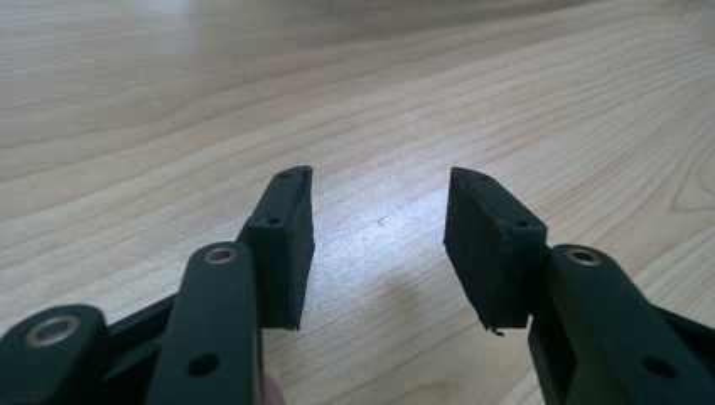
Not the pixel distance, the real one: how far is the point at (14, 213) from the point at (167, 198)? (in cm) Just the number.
4.1
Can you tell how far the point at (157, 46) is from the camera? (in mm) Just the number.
149
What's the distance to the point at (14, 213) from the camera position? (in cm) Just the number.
10.7
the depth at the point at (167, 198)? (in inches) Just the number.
4.7
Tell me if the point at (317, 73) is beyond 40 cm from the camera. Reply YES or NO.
NO.
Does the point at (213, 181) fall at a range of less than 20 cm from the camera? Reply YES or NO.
YES.
